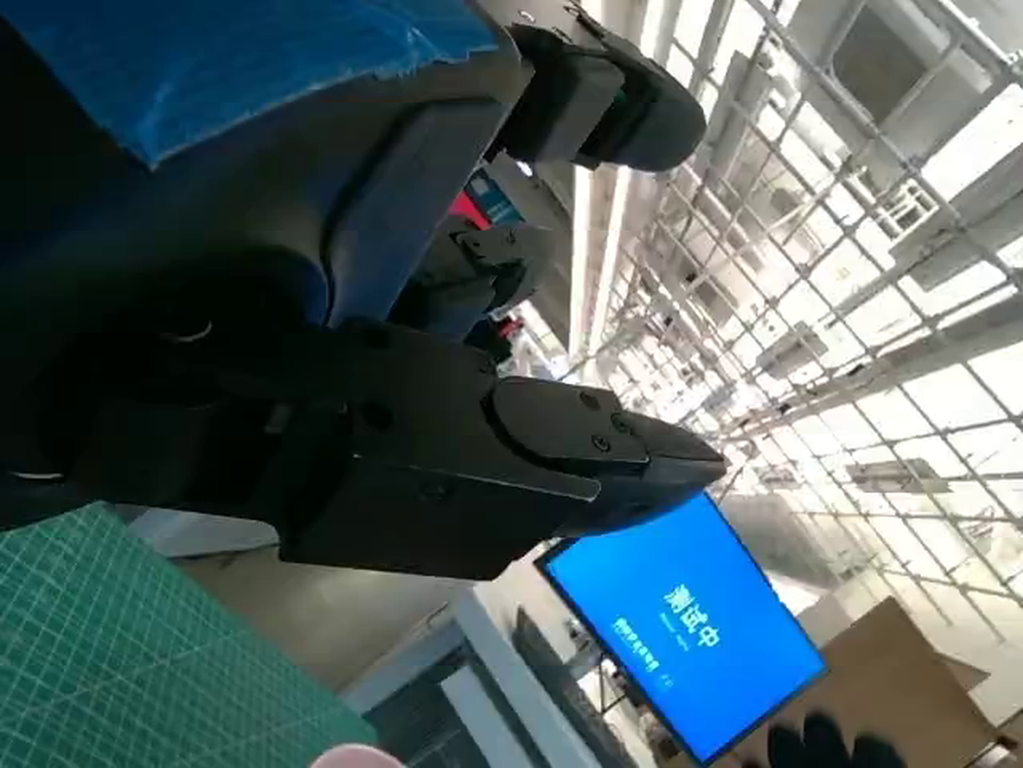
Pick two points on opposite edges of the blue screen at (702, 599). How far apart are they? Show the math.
Actual span: about 33.5 cm
Endpoints: (618, 666), (753, 559)
Apparent span = sqrt((753 - 618)^2 + (666 - 559)^2) = 172 px
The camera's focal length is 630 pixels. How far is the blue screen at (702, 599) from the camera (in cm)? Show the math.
Depth = focal length * actual span / apparent span = 630 * 33.5 / 172 = 122.7 cm
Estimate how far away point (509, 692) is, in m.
1.01
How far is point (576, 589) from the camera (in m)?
1.14
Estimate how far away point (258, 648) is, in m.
0.46
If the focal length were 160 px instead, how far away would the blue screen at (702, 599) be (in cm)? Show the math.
Depth = focal length * actual span / apparent span = 160 * 33.5 / 172 = 31.2 cm
